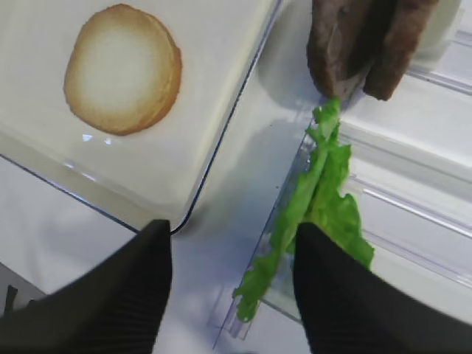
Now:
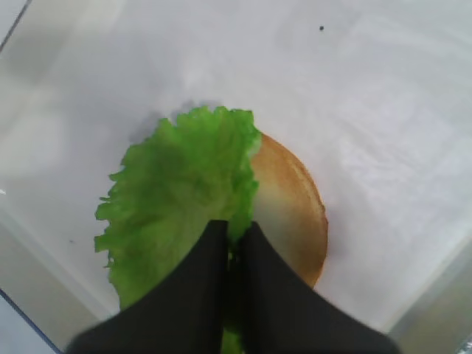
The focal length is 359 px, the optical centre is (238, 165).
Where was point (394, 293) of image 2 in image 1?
[223, 78]
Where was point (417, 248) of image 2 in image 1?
[229, 46]
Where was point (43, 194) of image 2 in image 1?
[17, 98]
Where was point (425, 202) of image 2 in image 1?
[227, 18]
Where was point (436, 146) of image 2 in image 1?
out of view
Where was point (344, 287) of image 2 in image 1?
[196, 86]
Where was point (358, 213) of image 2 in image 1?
[194, 39]
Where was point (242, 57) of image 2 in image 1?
out of view
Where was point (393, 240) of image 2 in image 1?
[216, 47]
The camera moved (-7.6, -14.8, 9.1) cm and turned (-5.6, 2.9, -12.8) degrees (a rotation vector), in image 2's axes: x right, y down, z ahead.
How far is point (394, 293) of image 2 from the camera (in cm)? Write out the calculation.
Match in image 1: (223, 78)
Lens distortion: small
With the camera's turn undone = (223, 78) rotated by (5.6, -2.9, 12.8) degrees = (228, 37)
Parallax in y = 37 - 293 = -256 px
Pixels from centre = 37 - 165 = -128 px
Depth = (focal length · move down - pixels from centre · move ahead) / parallax = (359 · (-14.8) - (-128) · 9.1) / (-256) = (-5313.2 - (-1164.8)) / (-256) = -4148.4 / (-256) = 16.2 cm
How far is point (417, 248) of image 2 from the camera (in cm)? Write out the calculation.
Match in image 1: (229, 46)
Lens distortion: small
With the camera's turn undone = (229, 46) rotated by (5.6, -2.9, 12.8) degrees = (242, 5)
Parallax in y = 5 - 248 = -243 px
Pixels from centre = 5 - 165 = -160 px
Depth = (focal length · move down - pixels from centre · move ahead) / parallax = (359 · (-14.8) - (-160) · 9.1) / (-243) = (-5313.2 - (-1456)) / (-243) = -3857.2 / (-243) = 15.9 cm
